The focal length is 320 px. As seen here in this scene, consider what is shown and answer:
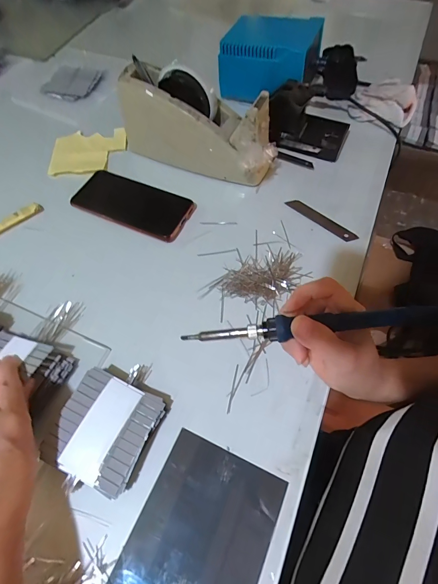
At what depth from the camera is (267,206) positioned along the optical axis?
0.43m

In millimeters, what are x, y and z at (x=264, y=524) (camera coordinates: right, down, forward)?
(38, 195, 266)

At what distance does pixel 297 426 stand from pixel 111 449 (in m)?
0.17

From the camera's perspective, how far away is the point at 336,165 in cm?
46.7

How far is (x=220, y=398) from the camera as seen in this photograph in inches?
12.50

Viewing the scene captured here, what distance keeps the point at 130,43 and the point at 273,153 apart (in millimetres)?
606

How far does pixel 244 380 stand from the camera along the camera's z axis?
323mm

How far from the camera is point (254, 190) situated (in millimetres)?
447

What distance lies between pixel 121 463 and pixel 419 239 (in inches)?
24.74

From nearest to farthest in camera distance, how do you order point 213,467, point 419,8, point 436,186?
1. point 213,467
2. point 419,8
3. point 436,186

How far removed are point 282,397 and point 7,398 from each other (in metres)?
0.24

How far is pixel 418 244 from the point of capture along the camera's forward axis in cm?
61.3

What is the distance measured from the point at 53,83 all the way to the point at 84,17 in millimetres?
344

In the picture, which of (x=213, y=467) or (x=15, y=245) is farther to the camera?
(x=15, y=245)

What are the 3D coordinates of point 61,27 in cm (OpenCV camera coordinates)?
(-39.7, -66.5, 79.8)

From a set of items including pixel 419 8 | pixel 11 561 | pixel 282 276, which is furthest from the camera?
pixel 419 8

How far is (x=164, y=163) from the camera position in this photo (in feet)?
1.58

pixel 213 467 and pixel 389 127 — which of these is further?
pixel 389 127

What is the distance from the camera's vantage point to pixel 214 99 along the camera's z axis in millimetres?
411

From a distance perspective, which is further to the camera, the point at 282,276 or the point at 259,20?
the point at 259,20

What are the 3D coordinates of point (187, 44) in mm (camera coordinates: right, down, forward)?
(-91, -720, 923)

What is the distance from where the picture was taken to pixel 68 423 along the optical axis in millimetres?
283

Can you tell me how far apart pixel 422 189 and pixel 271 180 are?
1287 mm
